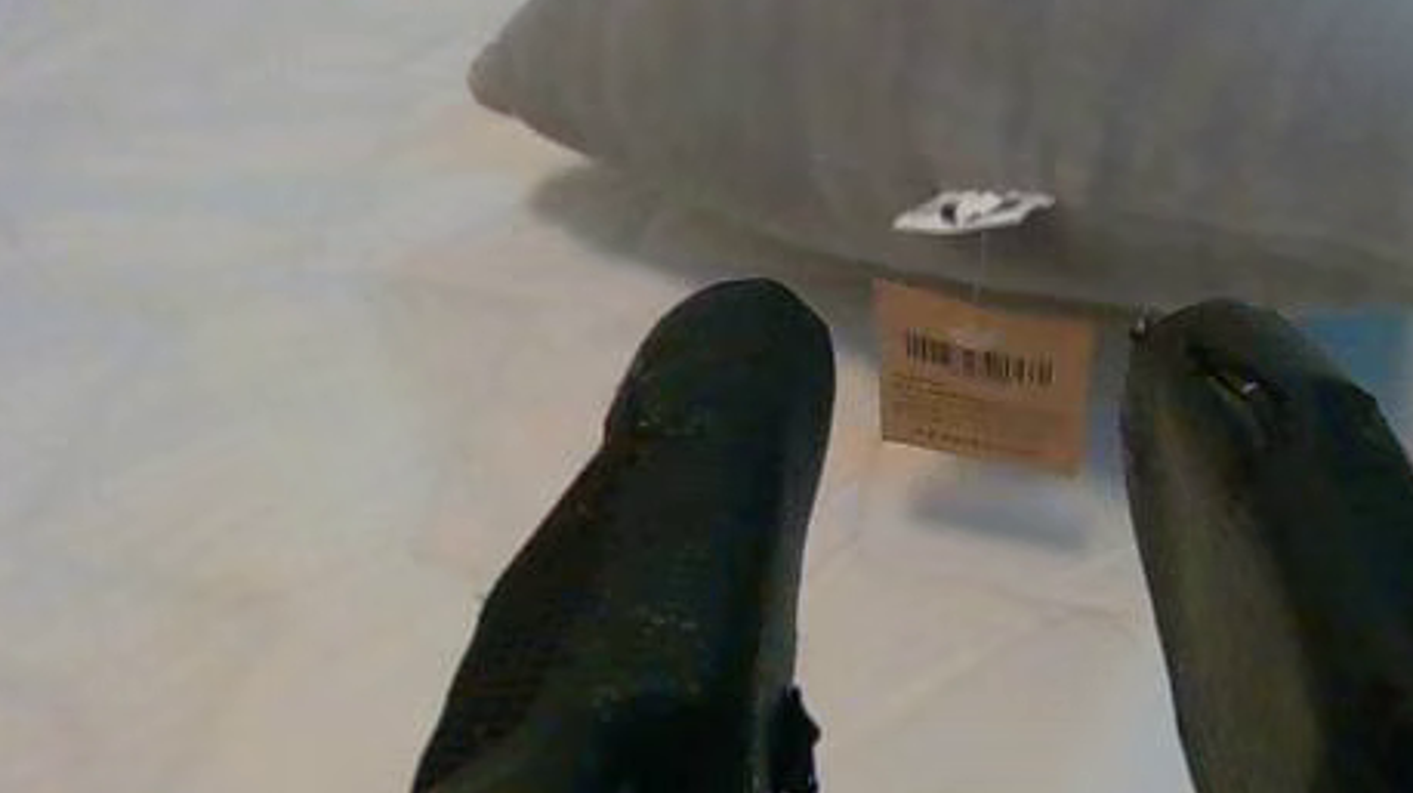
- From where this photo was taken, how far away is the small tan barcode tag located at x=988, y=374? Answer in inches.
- I'd say 10.1in.
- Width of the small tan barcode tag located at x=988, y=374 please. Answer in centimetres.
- It measures about 4.4cm.
